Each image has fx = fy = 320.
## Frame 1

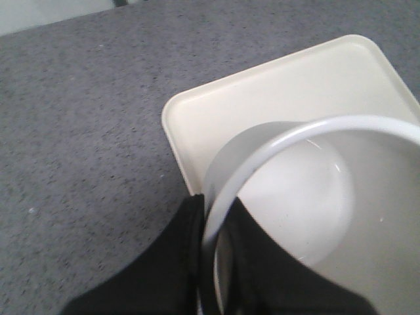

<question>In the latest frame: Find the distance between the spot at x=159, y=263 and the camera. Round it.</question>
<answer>~7 cm</answer>
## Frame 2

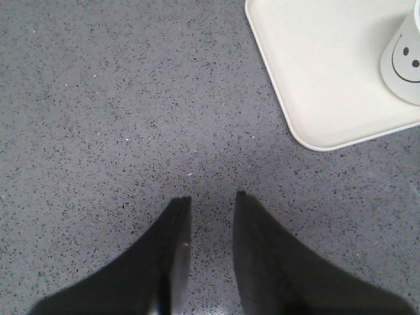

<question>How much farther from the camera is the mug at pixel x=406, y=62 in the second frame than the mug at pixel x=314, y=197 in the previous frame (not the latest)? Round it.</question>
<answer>12 cm</answer>
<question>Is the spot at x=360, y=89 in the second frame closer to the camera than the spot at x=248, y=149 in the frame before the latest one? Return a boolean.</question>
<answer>false</answer>
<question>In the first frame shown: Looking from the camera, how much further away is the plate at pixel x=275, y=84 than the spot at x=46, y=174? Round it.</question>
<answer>~6 cm</answer>
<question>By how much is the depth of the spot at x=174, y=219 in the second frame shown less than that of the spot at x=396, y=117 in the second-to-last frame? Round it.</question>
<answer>31 cm</answer>
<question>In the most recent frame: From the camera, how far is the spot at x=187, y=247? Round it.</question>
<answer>~11 cm</answer>
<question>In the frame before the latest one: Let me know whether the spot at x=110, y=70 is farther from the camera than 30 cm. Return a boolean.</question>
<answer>true</answer>
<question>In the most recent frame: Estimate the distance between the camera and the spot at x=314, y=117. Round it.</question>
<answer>~35 cm</answer>
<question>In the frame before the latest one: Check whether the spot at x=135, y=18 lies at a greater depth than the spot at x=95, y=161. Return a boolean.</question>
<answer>true</answer>
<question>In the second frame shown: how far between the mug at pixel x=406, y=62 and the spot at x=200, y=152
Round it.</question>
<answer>~22 cm</answer>
